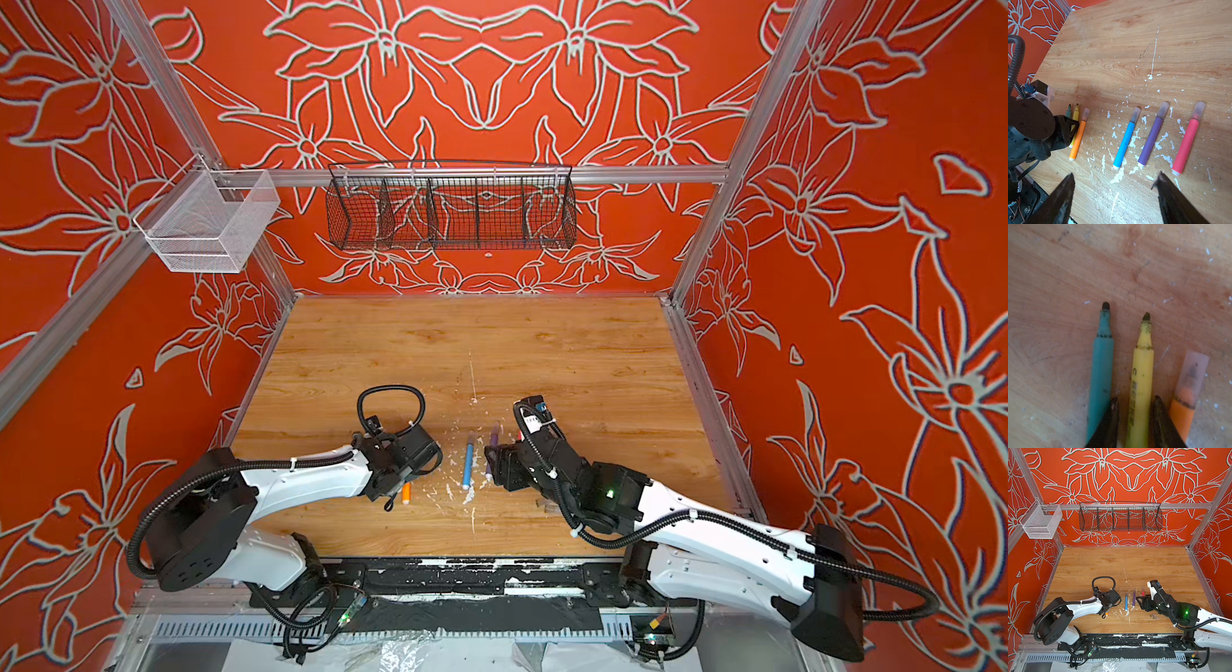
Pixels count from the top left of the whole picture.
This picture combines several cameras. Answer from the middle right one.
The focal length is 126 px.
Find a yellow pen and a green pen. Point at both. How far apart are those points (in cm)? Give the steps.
Yellow pen: pixel (1142, 363), depth ≈ 8.8 cm
Green pen: pixel (1101, 369), depth ≈ 8.9 cm
Gap across the image ≈ 2.9 cm
Depth gap = 8.9 - 8.8 = 0.1 cm
Total distance = sqrt(gap across the image^2 + depth gap^2) = sqrt(2.9^2 + 0.1^2) = 2.9 cm
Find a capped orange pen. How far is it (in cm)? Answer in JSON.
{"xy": [1183, 417], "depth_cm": 8.9}
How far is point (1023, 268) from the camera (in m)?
0.106
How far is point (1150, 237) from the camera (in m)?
0.108
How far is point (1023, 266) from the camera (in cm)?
10.6
